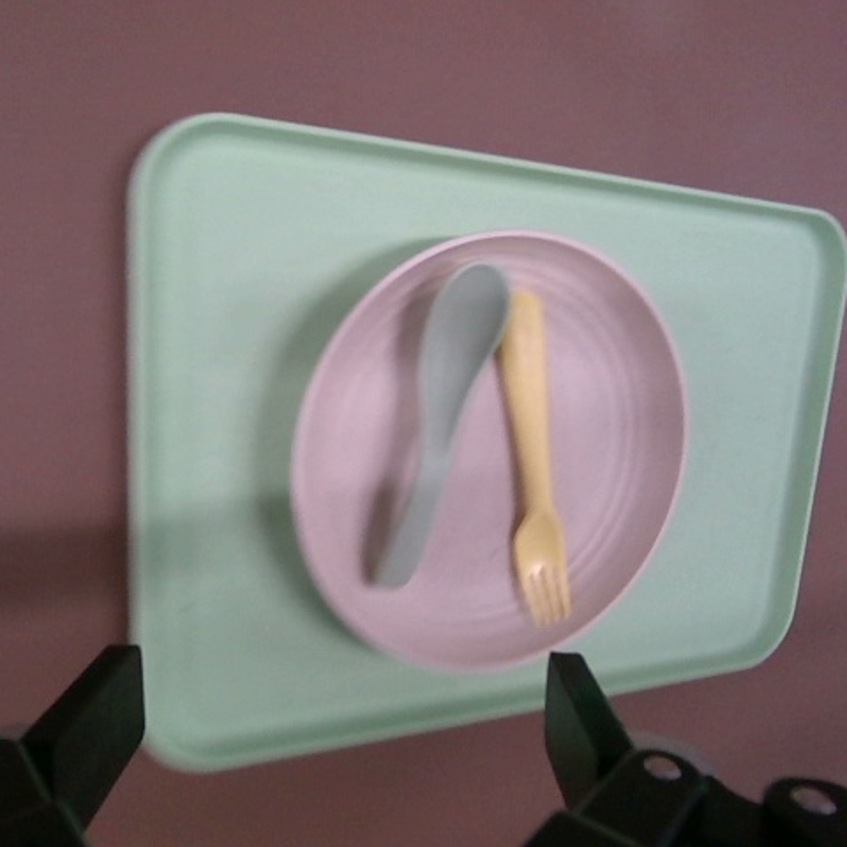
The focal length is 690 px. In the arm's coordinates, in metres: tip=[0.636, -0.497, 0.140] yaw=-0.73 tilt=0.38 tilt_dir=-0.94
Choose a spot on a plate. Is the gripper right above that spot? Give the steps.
Plate: pixel (616, 389)
Where the gripper would land: (248, 533)
Error right in the picture ≈ 0.183 m
Error up in the picture ≈ 0.051 m
Picture right, in the arm's axes = (cos(yaw), sin(yaw)) = (cos(-0.73), sin(-0.73)) = (0.745, -0.667)
Picture up, in the arm's axes = (-sin(yaw), cos(yaw)) = (0.667, 0.745)
Move = error right × picture right + error up × picture up = 0.183 × (0.745, -0.667) + 0.051 × (0.667, 0.745) = (0.170, -0.084) m
Goal = tip + move = (0.636, -0.497) + (0.170, -0.084) = (0.806, -0.581) m
Length of the move = √(0.170² + (-0.084)²) = 0.190 m
Lined up (within 0.02 m)? 0.190 ≥ 0.02, so no
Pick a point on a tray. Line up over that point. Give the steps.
Tray: pixel (267, 224)
Where the gripper would land: (248, 533)
Error right in the picture ≈ 0.013 m
Error up in the picture ≈ 0.125 m
Picture right, in the arm's axes = (cos(yaw), sin(yaw)) = (cos(-0.73), sin(-0.73)) = (0.745, -0.667)
Picture up, in the arm's axes = (-sin(yaw), cos(yaw)) = (0.667, 0.745)
Move = error right × picture right + error up × picture up = 0.013 × (0.745, -0.667) + 0.125 × (0.667, 0.745) = (0.093, 0.084) m
Goal = tip + move = (0.636, -0.497) + (0.093, 0.084) = (0.729, -0.413) m
Length of the move = √(0.093² + 0.084²) = 0.125 m
Lined up before the move (within 0.02 m)? 0.125 ≥ 0.02, so no
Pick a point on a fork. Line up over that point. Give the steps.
Fork: pixel (537, 542)
Where the gripper would land: (248, 533)
Error right in the picture ≈ 0.136 m
Error up in the picture ≈ -0.020 m
Picture right, in the arm's axes = (cos(yaw), sin(yaw)) = (cos(-0.73), sin(-0.73)) = (0.745, -0.667)
Picture up, in the arm's axes = (-sin(yaw), cos(yaw)) = (0.667, 0.745)
Move = error right × picture right + error up × picture up = 0.136 × (0.745, -0.667) + (-0.020) × (0.667, 0.745) = (0.088, -0.106) m
Goal = tip + move = (0.636, -0.497) + (0.088, -0.106) = (0.724, -0.603) m
Length of the move = √(0.088² + (-0.106)²) = 0.138 m
Lined up before the move (within 0.02 m)? 0.138 ≥ 0.02, so no
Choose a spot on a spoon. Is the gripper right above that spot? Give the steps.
Spoon: pixel (466, 318)
Where the gripper would land: (248, 533)
Error right in the picture ≈ 0.098 m
Error up in the picture ≈ 0.087 m
Picture right, in the arm's axes = (cos(yaw), sin(yaw)) = (cos(-0.73), sin(-0.73)) = (0.745, -0.667)
Picture up, in the arm's axes = (-sin(yaw), cos(yaw)) = (0.667, 0.745)
Move = error right × picture right + error up × picture up = 0.098 × (0.745, -0.667) + 0.087 × (0.667, 0.745) = (0.131, -0.001) m
Goal = tip + move = (0.636, -0.497) + (0.131, -0.001) = (0.767, -0.498) m
Length of the move = √(0.131² + (-0.001)²) = 0.131 m
Lined up (within 0.02 m)? 0.131 ≥ 0.02, so no
